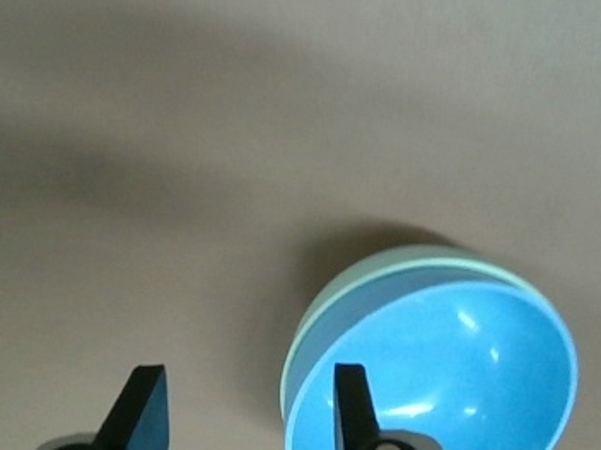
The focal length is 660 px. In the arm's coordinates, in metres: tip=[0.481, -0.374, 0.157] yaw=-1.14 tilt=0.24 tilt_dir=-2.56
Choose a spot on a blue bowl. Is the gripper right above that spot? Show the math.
Blue bowl: at (443, 391)
Spot straight below the gripper: (257, 174)
Offset right in the picture ≈ 0.089 m
Offset up in the picture ≈ -0.109 m
Picture right, in the arm's axes = (cos(yaw), sin(yaw)) = (cos(-1.14), sin(-1.14)) = (0.418, -0.909)
Picture up, in the arm's axes = (-sin(yaw), cos(yaw)) = (0.909, 0.418)
Move = offset right × picture right + offset up × picture up = 0.089 × (0.418, -0.909) + (-0.109) × (0.909, 0.418) = (-0.062, -0.126) m
Target = tip + move = (0.481, -0.374) + (-0.062, -0.126) = (0.419, -0.500) m
Length of the move = √((-0.062)² + (-0.126)²) = 0.140 m
Lined up (within 0.02 m)? 0.140 ≥ 0.02, so no
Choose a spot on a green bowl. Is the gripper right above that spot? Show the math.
Green bowl: at (340, 307)
Spot straight below the gripper: (257, 174)
Offset right in the picture ≈ 0.034 m
Offset up in the picture ≈ -0.036 m
Picture right, in the arm's axes = (cos(yaw), sin(yaw)) = (cos(-1.14), sin(-1.14)) = (0.418, -0.909)
Picture up, in the arm's axes = (-sin(yaw), cos(yaw)) = (0.909, 0.418)
Move = offset right × picture right + offset up × picture up = 0.034 × (0.418, -0.909) + (-0.036) × (0.909, 0.418) = (-0.019, -0.046) m
Target = tip + move = (0.481, -0.374) + (-0.019, -0.046) = (0.462, -0.420) m
Length of the move = √((-0.019)² + (-0.046)²) = 0.050 m
Lined up (within 0.02 m)? 0.050 ≥ 0.02, so no
